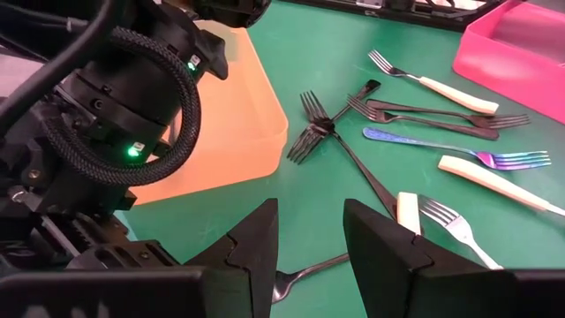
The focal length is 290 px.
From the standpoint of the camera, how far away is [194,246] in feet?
0.865

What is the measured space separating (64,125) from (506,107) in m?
0.511

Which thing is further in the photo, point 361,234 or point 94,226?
point 94,226

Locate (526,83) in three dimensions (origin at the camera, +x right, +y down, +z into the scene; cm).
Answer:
(34.0, -11.0, 39.8)

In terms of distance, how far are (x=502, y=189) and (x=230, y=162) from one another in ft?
0.951

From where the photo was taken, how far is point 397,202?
290mm

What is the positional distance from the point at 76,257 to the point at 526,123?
50.8 centimetres

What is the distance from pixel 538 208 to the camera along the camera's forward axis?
297 millimetres

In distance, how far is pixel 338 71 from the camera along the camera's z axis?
0.453 meters

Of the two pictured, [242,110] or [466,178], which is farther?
[242,110]

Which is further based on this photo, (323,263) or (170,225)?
(170,225)

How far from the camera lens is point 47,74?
107 millimetres

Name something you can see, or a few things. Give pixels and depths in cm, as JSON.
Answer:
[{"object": "amber tray", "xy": [238, 115], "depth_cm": 37.9}, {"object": "dark grey fork", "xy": [325, 130], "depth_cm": 35.4}]

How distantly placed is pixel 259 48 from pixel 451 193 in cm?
36.8

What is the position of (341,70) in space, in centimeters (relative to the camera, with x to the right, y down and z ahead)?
(8.9, -14.6, 45.5)

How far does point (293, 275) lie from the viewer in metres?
0.248

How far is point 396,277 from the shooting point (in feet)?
0.217

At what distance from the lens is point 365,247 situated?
3.30 inches
